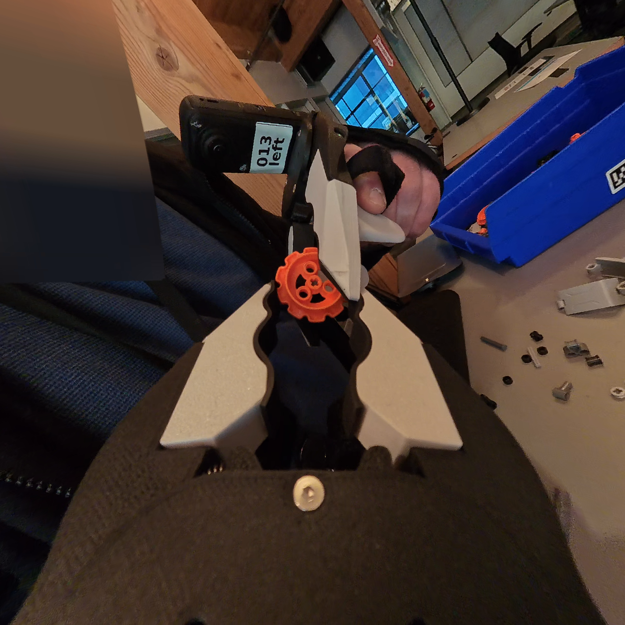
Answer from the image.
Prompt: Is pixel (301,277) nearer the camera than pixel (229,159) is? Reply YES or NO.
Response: YES.

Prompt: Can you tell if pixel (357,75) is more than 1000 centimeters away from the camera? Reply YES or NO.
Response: NO.

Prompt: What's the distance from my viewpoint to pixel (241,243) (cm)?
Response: Somewhere near 27.5 centimeters.

